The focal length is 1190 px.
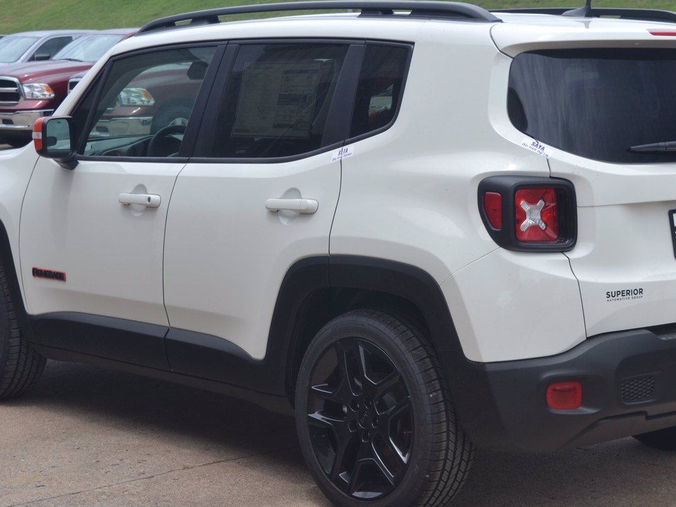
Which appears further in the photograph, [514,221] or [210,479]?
[210,479]

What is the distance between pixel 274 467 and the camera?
4921 mm

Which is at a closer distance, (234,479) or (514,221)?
(514,221)

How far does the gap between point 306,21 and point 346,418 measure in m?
1.55

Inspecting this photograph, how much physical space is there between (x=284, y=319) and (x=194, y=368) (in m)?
0.63

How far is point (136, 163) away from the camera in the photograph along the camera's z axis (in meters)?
5.19

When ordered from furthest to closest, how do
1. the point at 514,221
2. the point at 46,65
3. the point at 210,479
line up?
the point at 46,65 → the point at 210,479 → the point at 514,221

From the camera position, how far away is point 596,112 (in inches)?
156

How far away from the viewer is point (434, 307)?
12.9 feet

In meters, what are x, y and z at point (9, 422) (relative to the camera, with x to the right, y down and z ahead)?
(-1.54, 0.79, 5.63)

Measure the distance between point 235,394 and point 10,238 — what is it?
1621mm

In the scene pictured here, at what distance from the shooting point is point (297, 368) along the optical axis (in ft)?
15.0

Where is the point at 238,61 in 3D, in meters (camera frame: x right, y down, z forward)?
(-0.40, -0.78, 4.85)

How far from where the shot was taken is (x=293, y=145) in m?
4.53

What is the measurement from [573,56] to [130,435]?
2.68 m

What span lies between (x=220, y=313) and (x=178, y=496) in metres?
0.73

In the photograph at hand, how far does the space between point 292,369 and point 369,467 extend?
0.52 m

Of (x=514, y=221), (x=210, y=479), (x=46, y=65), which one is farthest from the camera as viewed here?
(x=46, y=65)

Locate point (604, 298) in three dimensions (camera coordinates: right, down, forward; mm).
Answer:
(860, 144, 3824)

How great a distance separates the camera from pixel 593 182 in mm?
3833

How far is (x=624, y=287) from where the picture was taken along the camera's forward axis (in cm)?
386

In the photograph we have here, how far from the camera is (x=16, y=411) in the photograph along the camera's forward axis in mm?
5826

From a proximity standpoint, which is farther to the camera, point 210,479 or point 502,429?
point 210,479
